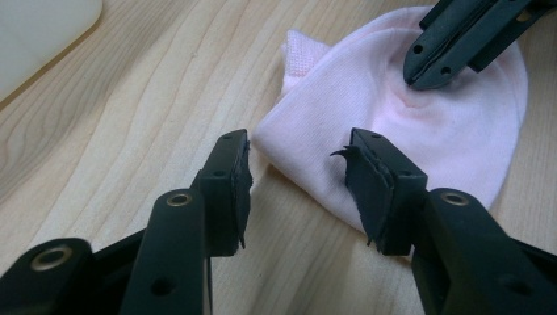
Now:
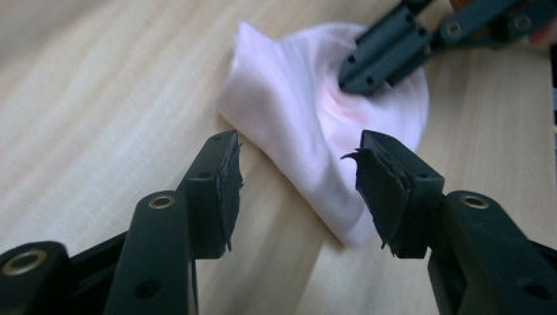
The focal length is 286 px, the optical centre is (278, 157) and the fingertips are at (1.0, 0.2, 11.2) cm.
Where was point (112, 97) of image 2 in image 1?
[168, 137]
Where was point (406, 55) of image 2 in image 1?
[494, 29]
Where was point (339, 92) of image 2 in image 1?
[407, 90]
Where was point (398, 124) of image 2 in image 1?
[483, 120]
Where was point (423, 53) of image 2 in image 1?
[518, 20]
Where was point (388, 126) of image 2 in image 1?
[469, 125]
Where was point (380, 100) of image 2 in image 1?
[459, 93]
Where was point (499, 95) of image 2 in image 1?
out of view
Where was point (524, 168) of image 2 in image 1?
out of view
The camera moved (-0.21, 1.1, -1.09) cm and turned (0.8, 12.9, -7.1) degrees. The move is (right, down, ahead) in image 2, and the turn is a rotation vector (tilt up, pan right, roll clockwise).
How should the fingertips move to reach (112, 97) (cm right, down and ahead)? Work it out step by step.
Match in image 1: (168, 137)
Lens distortion: small
With the camera's turn undone = (168, 137) rotated by (-0.8, -12.9, 7.1) degrees = (90, 119)
Disparity in x = 90 - 112 = -22 px
Pixels from centre = 90 - 278 = -188 px
Depth = (focal length × move right - pixels from centre × move ahead) / disparity = (286 × (-0.21) - (-188) × (-1.09)) / (-22) = (-60.06 - 204.92) / (-22) = -264.98 / (-22) = 12.0 cm
Right of the camera = (x - centre x) × depth / focal length = (112 - 278) × 12.0 / 286 = -7.0 cm
Down from the camera = (y - centre y) × depth / focal length = (97 - 157) × 12.0 / 286 = -2.5 cm
Offset = (right, down, depth) - fingertips = (-7.0, -2.5, 12.0) - (1.0, 0.2, 11.2) = (-8.0, -2.7, 0.8) cm
Is that point where the fingertips would close? no
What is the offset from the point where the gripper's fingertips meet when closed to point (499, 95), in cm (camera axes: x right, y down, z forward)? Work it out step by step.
Match in image 1: out of view, so can't triangulate
Estimated depth ≈ 18.5 cm
Right of the camera ≈ 14.5 cm
Down from the camera ≈ -4.1 cm
Offset = (right, down, depth) - fingertips = (14.5, -4.1, 18.5) - (1.0, 0.2, 11.2) = (13.5, -4.3, 7.3) cm
Is that point where the fingertips would close? no
